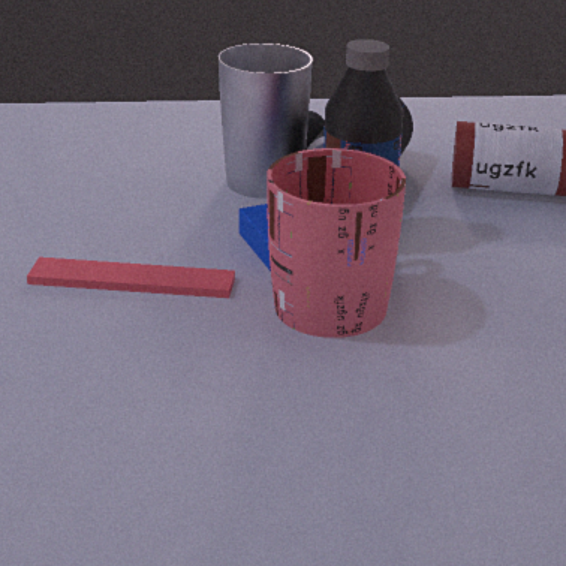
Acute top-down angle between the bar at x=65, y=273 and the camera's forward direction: 84 degrees
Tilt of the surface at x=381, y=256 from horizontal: 87 degrees
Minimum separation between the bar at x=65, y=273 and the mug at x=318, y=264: 1.2 inches
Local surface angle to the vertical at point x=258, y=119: 3 degrees
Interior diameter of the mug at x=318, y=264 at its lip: 3.3 inches
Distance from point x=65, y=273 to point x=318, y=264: 7.6 inches
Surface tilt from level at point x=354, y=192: 88 degrees
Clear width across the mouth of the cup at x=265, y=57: 2.8 inches
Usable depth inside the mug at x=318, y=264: 3.8 inches
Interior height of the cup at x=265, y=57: 4.2 inches
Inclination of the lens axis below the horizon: 30 degrees
